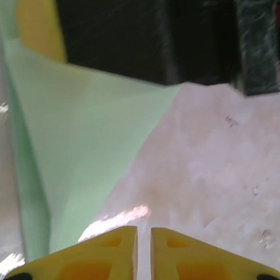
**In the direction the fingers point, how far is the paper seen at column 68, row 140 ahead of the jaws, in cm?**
about 5.8cm

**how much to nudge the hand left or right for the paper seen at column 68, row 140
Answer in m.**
left: 0.035m

